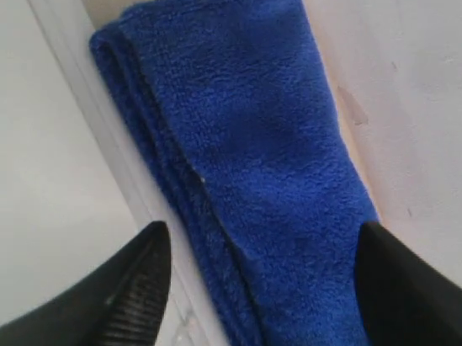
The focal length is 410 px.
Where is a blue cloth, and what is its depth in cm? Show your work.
Location: (253, 167)
Opposite edges: (165, 197), (341, 137)
Size in the image = sqrt((341 - 165)^2 + (197 - 137)^2) = 186 px
True size: about 6.4 cm
Distance from the camera = focal length * true size / size in the image = 410 * 6.4 / 186 = 14.1 cm
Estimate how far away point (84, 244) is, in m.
0.130
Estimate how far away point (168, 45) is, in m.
0.122
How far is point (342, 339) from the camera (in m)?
0.145
